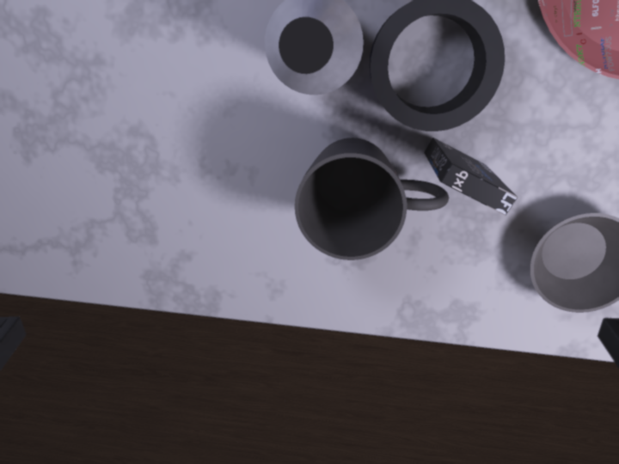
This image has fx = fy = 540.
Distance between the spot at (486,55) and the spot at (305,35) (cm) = 18.8
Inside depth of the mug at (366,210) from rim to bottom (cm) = 9.7
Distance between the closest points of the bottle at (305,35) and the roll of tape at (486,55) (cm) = 0.9
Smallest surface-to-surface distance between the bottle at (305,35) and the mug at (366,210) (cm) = 4.8
